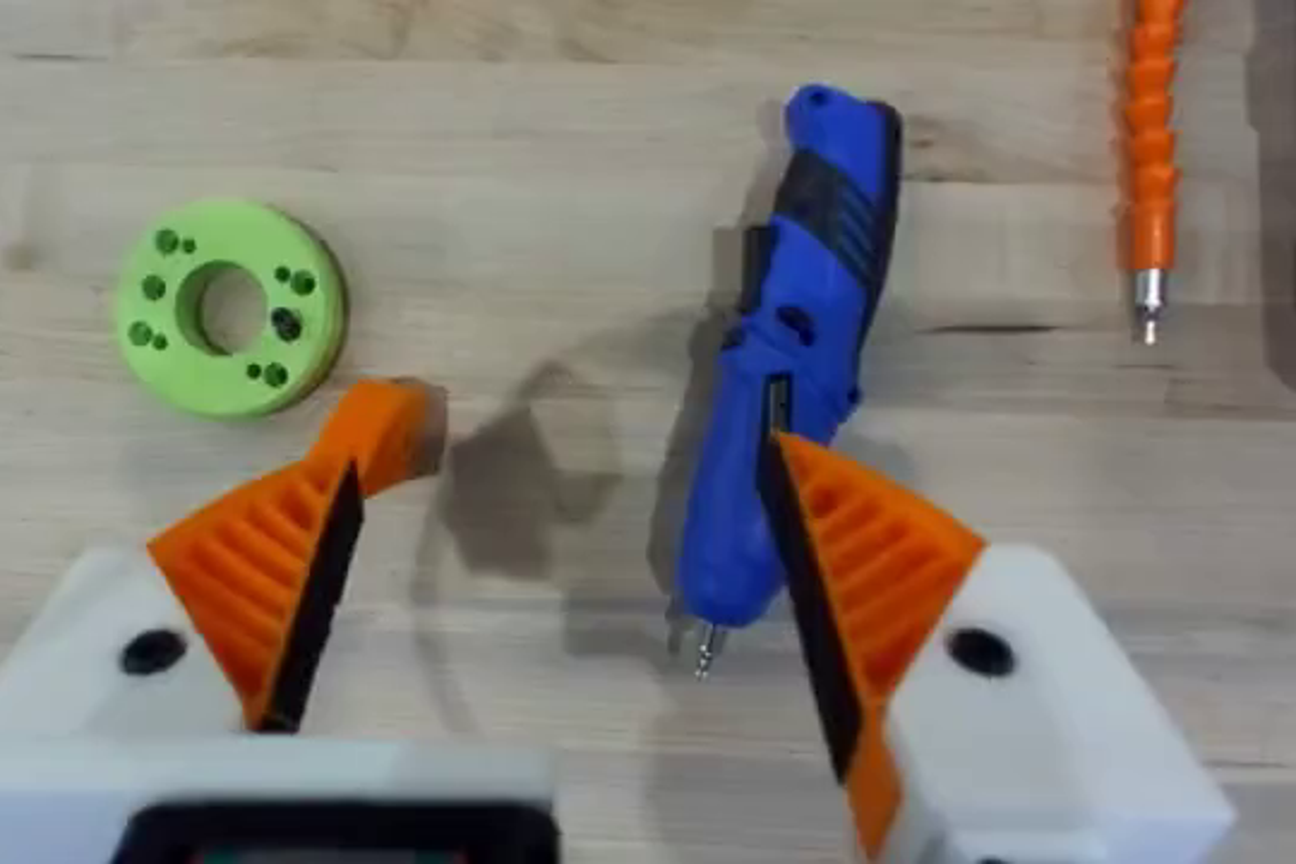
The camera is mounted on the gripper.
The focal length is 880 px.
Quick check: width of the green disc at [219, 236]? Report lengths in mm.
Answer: Approximately 92 mm
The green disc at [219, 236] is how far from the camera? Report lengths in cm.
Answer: Approximately 35.0 cm
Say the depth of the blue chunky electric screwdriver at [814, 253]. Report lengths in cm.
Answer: Approximately 32.2 cm
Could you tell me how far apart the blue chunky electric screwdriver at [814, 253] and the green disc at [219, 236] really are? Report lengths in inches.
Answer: Approximately 9.1 in
